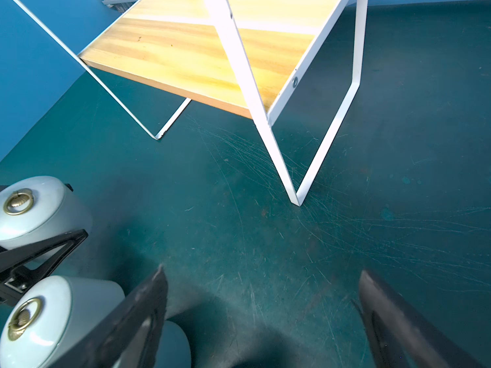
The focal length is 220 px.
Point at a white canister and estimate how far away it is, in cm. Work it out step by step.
Pixel: (36, 210)
Opposite edges: (26, 179), (38, 241)
Size in pixels = sqrt((38 - 26)^2 + (241 - 179)^2) = 63 px
Actual size ≈ 6.8 cm
Distance = focal length * actual size / size in pixels = 220 * 6.8 / 63 = 23.7 cm
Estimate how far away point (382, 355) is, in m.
0.075
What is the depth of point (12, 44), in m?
0.530
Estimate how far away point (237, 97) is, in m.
0.165
